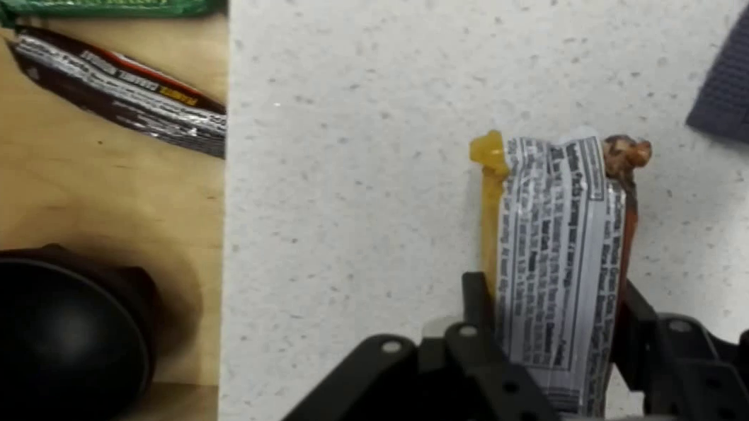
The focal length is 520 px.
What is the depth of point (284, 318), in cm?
20.3
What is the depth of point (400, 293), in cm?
20.5
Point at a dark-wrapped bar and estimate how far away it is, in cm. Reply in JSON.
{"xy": [127, 95], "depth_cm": 28.0}
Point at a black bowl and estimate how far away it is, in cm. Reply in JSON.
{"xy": [63, 339], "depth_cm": 34.2}
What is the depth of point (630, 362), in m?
0.142
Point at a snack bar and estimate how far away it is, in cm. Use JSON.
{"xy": [558, 227], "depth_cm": 13.8}
